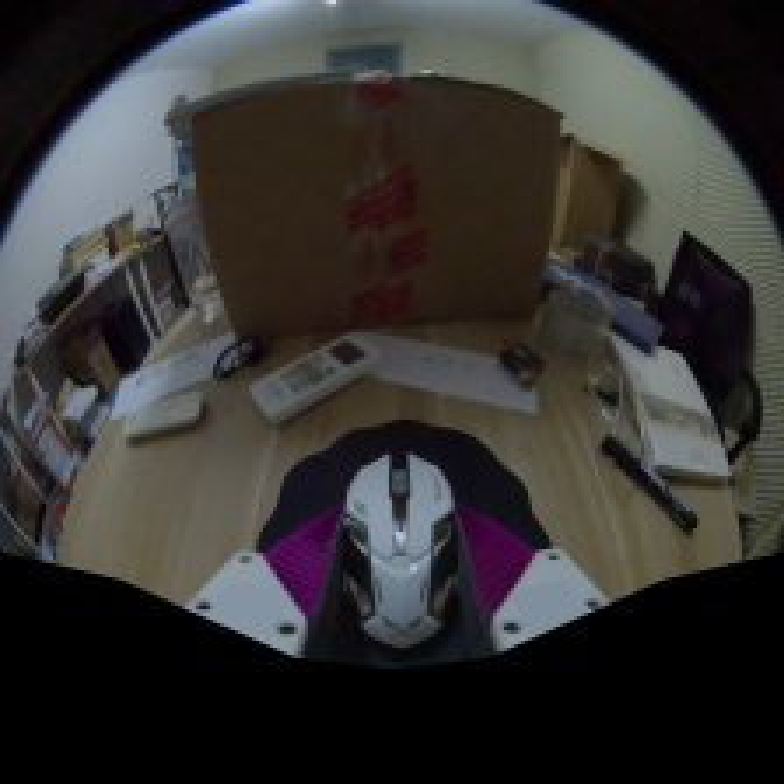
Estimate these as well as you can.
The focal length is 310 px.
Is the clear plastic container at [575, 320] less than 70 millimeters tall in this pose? Yes
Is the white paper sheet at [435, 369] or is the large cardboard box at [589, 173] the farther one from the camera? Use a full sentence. Of the pair the white paper sheet at [435, 369] and the large cardboard box at [589, 173], the one farther out is the large cardboard box.
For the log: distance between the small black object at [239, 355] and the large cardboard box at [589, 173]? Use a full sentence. The Euclidean distance from the small black object at [239, 355] to the large cardboard box at [589, 173] measures 2010 millimeters.
